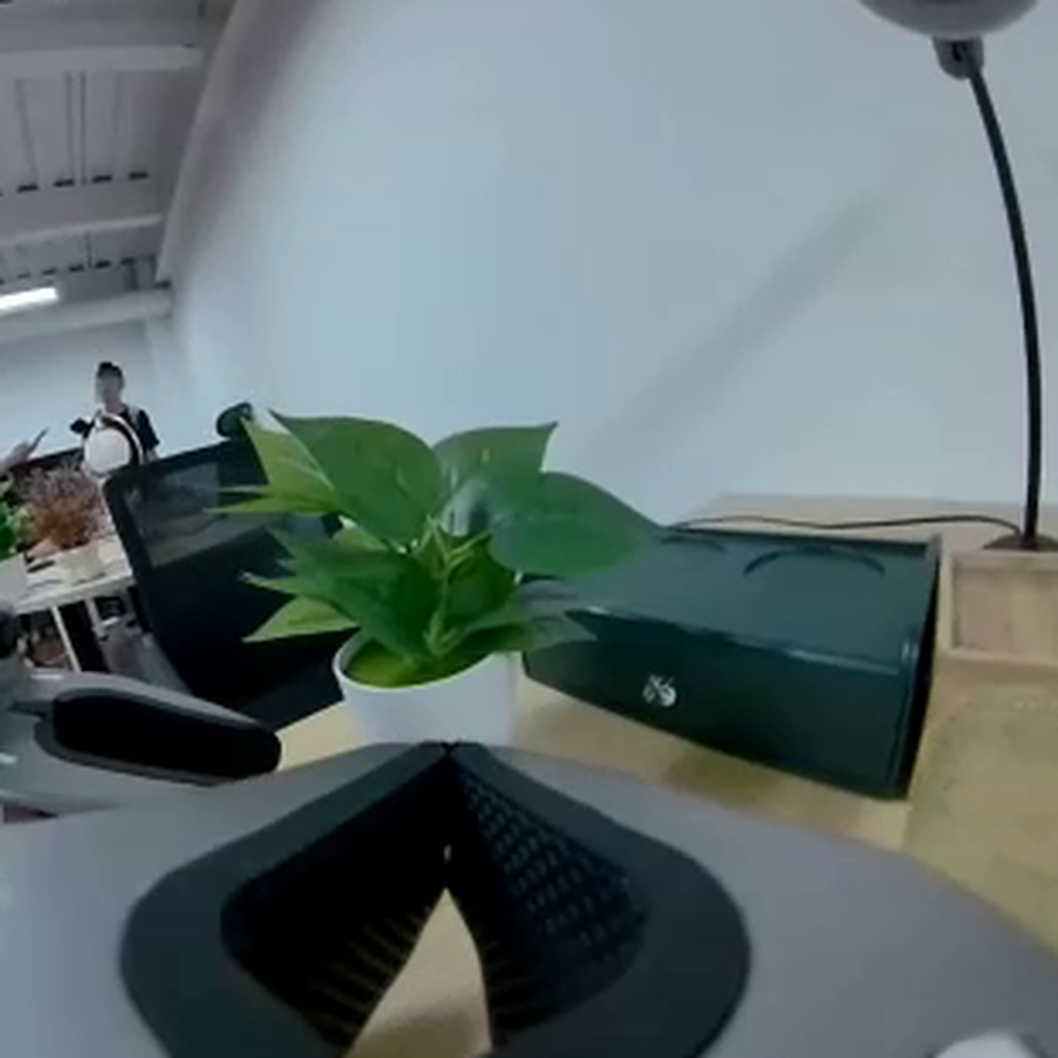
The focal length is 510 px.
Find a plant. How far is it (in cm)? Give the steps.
Pixel: (445, 551)
Edge pixels: (437, 678), (445, 438)
Apparent span = √((445 - 437)² + (678 - 438)²) = 240 px
True span ≈ 11.8 cm
Depth = focal length × true span / apparent span = 510 × 11.8 / 240 = 25.1 cm
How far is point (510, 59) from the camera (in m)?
0.74
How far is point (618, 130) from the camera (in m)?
0.65
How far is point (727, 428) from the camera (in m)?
0.67
